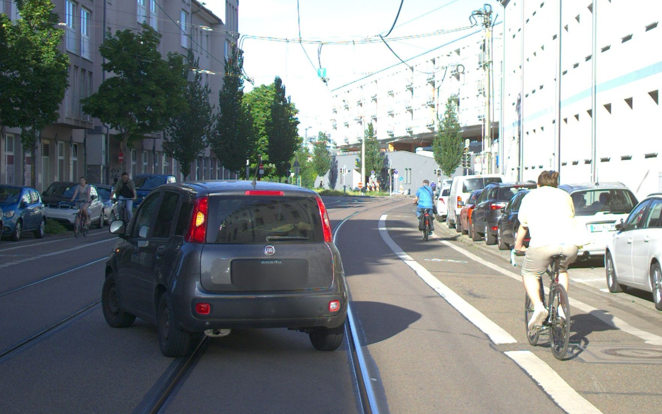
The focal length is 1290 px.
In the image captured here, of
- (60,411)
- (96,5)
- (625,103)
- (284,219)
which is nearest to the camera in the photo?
(60,411)

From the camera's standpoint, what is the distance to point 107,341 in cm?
1233

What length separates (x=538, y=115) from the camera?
55080 mm

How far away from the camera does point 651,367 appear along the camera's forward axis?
444 inches

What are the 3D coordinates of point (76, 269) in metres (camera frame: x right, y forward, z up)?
(-4.36, 22.14, -1.06)

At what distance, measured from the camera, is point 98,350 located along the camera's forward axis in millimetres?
11592

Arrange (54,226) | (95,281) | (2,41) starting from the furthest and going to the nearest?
(2,41) → (54,226) → (95,281)

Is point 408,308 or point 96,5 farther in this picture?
point 96,5

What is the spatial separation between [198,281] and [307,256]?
929 millimetres

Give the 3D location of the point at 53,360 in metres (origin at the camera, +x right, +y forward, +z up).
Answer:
(-2.36, 10.98, -1.29)

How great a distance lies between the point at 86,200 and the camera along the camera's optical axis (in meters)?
38.0

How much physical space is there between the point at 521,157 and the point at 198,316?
52.7 m

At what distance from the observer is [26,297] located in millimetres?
16717

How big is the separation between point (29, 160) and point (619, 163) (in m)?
24.1

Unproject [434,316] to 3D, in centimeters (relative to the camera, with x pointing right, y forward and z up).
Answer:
(122, 1511, -128)

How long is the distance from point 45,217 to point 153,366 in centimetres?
2636

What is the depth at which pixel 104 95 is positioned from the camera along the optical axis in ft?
176

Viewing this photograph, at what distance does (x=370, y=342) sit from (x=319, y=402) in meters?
3.24

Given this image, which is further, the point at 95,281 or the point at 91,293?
the point at 95,281

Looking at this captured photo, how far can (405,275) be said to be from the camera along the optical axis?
21.7 meters

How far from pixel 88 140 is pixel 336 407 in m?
52.6

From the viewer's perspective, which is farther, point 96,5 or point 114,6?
point 114,6

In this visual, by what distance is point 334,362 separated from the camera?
1108 centimetres
